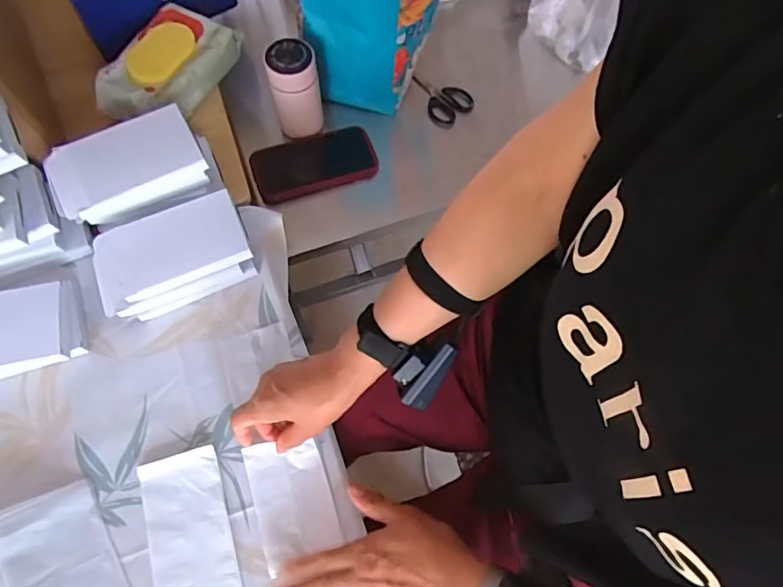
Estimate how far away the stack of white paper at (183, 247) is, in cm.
57.7
